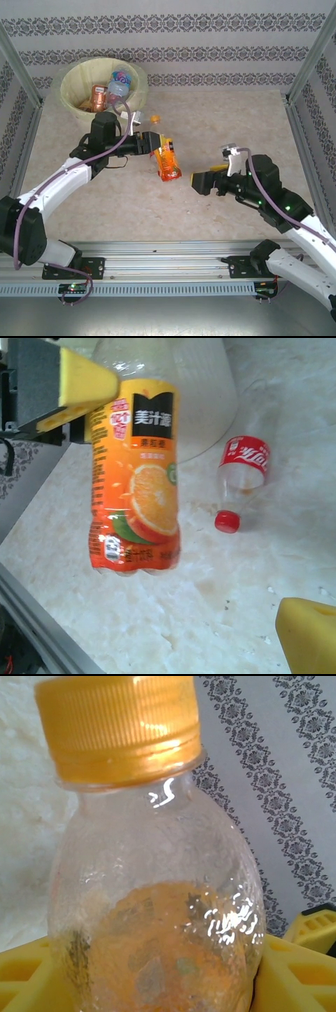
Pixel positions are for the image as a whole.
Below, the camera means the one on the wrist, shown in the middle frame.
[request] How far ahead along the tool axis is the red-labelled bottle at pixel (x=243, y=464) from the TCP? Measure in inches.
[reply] approx. 10.8 inches
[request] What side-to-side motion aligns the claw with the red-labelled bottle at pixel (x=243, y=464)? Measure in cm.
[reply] right 13.5 centimetres
